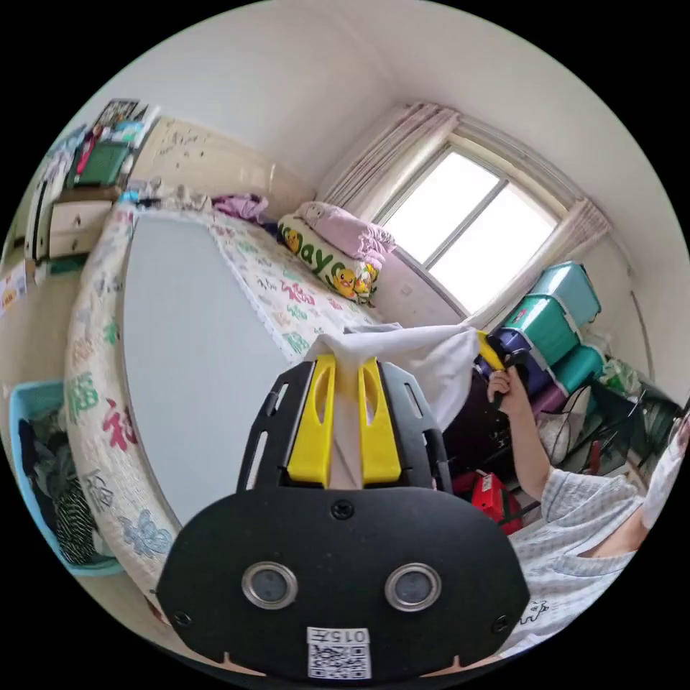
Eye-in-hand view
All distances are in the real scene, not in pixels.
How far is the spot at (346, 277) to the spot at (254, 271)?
~73.7 centimeters

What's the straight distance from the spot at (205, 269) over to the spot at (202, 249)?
21.8 centimeters

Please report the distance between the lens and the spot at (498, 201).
The camera is 149.0 centimeters from the spot at (498, 201).

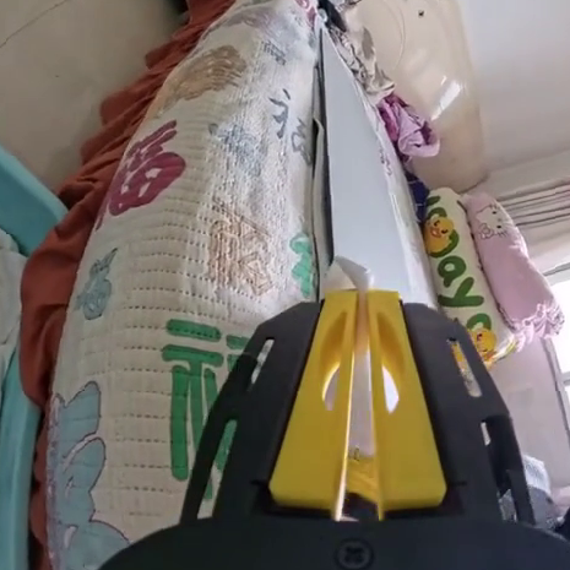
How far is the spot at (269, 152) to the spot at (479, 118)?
~246.7 centimeters

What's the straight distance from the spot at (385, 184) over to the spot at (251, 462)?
112.1 centimeters

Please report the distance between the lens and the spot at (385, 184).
The camera is 107.3 centimeters from the spot at (385, 184).

